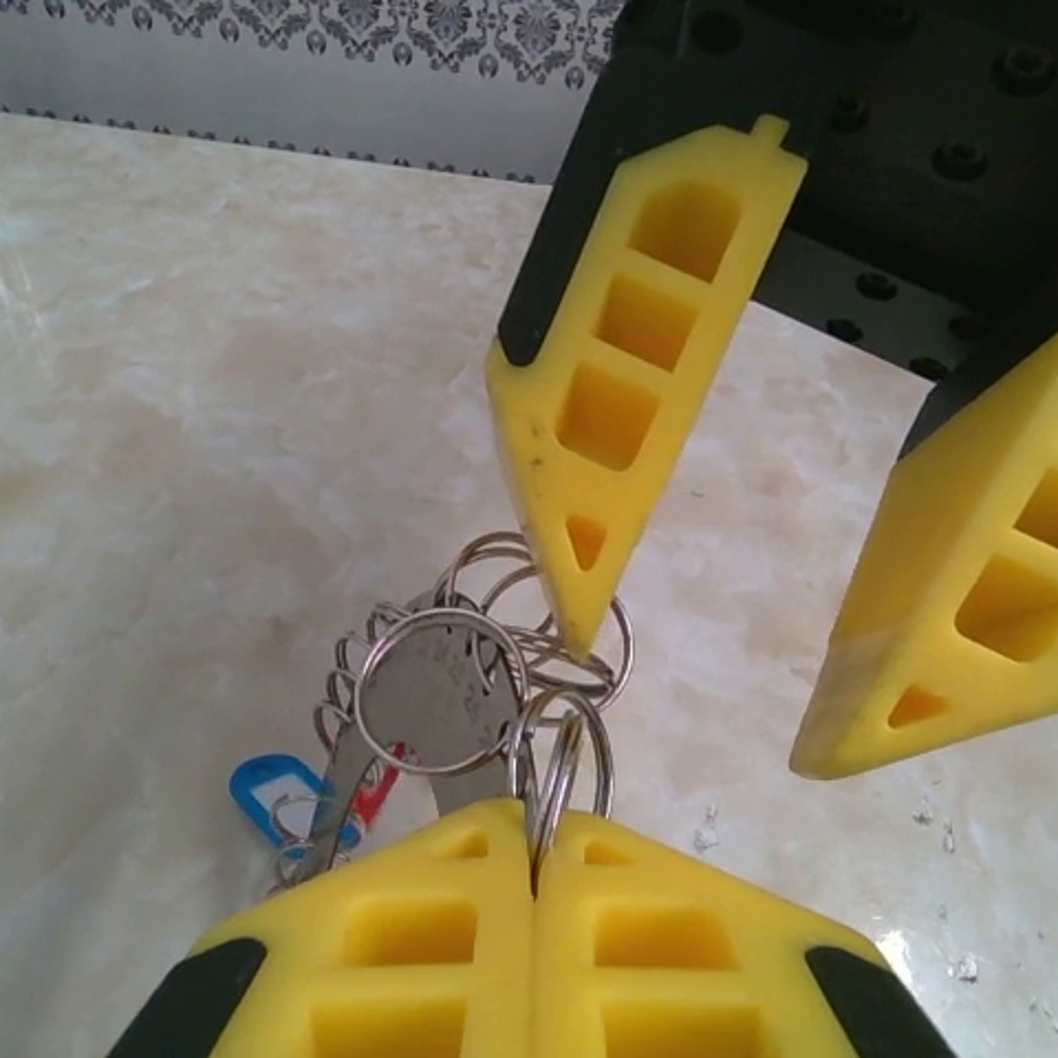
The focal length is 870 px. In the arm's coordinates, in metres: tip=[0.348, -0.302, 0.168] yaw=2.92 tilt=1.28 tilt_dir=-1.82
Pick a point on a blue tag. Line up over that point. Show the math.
Blue tag: at (270, 790)
Going straight down, the gripper lands: below the picture
Error right in the picture ≈ -0.063 m
Error up in the picture ≈ 0.086 m
Picture right, in the arm's axes = (cos(yaw), sin(yaw)) = (cos(2.92), sin(2.92)) = (-0.976, 0.220)
Picture up, in the arm's axes = (-sin(yaw), cos(yaw)) = (-0.220, -0.976)
Move = error right × picture right + error up × picture up = -0.063 × (-0.976, 0.220) + 0.086 × (-0.220, -0.976) = (0.043, -0.098) m
Goal = tip + move = (0.348, -0.302) + (0.043, -0.098) = (0.391, -0.400) m
Distance to move = √(0.043² + (-0.098)²) = 0.107 m
Lined up to begin with (within 0.02 m)? 0.107 ≥ 0.02, so no
